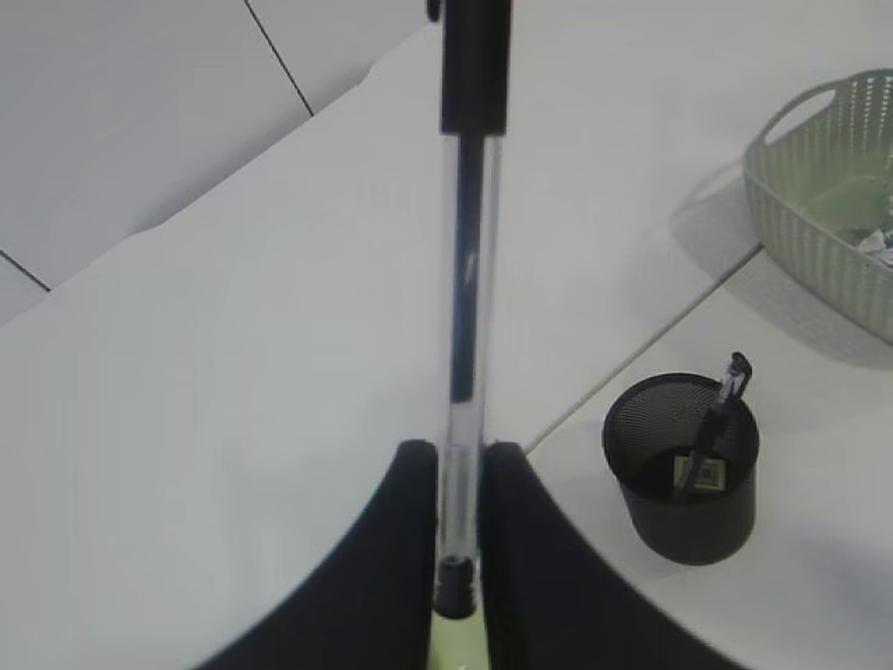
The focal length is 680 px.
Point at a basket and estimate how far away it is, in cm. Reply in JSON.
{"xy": [819, 182], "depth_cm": 56.8}
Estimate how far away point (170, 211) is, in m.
0.89
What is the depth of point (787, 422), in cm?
47.7
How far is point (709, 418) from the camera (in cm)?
39.5
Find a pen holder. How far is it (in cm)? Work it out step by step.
Location: (652, 422)
Endpoints: (680, 373), (680, 563)
Apparent size = 563 - 373 = 190 px
True size ≈ 12.3 cm
Distance from the camera = focal length × true size / apparent size = 680 × 12.3 / 190 = 44.0 cm
